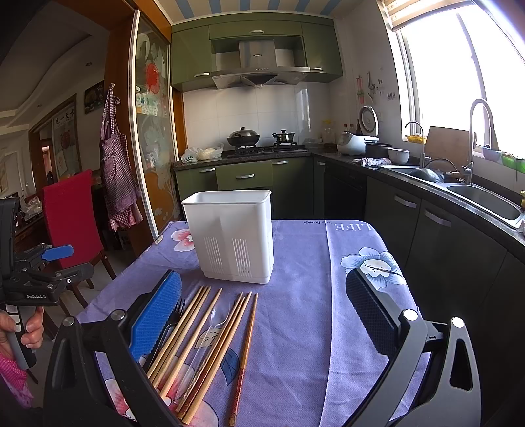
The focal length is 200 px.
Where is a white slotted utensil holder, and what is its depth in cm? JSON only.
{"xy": [233, 235], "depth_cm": 32.0}
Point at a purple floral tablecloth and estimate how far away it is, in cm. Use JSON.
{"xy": [295, 312], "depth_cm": 28.6}
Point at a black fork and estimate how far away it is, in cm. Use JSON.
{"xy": [176, 317], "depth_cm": 28.1}
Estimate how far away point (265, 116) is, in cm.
212.0
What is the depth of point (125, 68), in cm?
85.4
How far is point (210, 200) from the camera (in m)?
0.369
